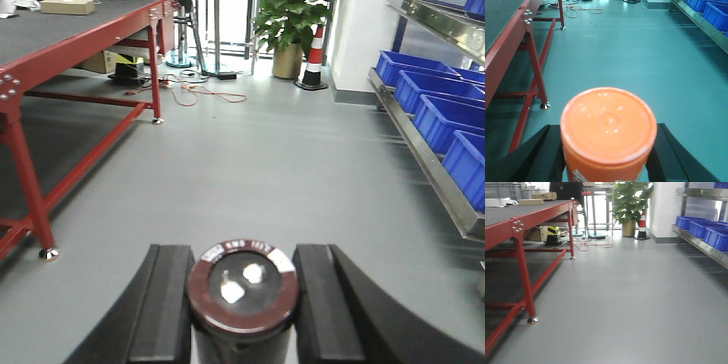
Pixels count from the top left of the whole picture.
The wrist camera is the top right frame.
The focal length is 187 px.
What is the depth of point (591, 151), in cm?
8.7
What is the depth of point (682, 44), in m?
2.23
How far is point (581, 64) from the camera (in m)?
1.86
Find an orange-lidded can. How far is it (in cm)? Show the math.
Pixel: (608, 121)
Endpoints: (560, 134), (656, 134)
Size in pixels = 656 - 560 = 96 px
Physical size ~ 4.8 cm
Distance = focal length * physical size / size in pixels = 187 * 4.8 / 96 = 9.3 cm
